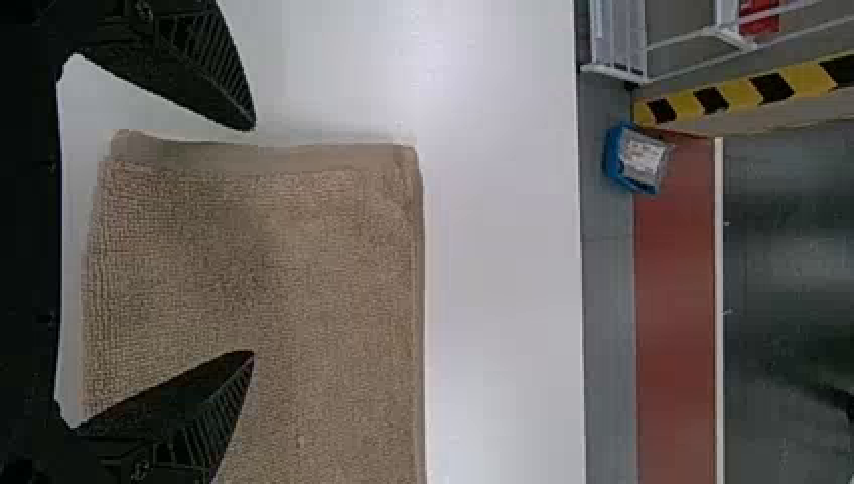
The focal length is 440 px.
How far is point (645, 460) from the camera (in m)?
2.048
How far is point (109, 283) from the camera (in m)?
0.185
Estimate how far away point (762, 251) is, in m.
2.908
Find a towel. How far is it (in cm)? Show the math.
Location: (256, 247)
Endpoints: (83, 307), (421, 307)
Apparent size = 421 - 83 = 338 px
Actual size ≈ 16.9 cm
Distance from the camera = focal length * actual size / apparent size = 440 * 16.9 / 338 = 22.0 cm
